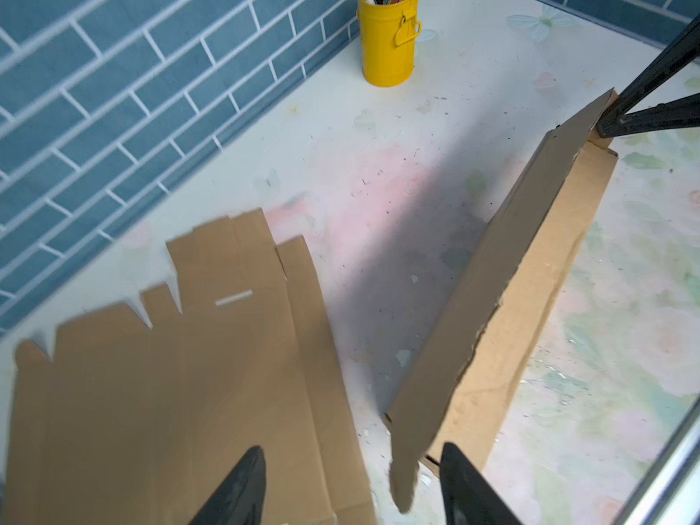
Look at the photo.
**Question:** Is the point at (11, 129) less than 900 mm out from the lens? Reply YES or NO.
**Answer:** YES

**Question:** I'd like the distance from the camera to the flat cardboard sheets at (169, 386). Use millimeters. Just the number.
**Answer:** 388

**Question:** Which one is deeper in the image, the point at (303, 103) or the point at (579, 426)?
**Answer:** point at (303, 103)

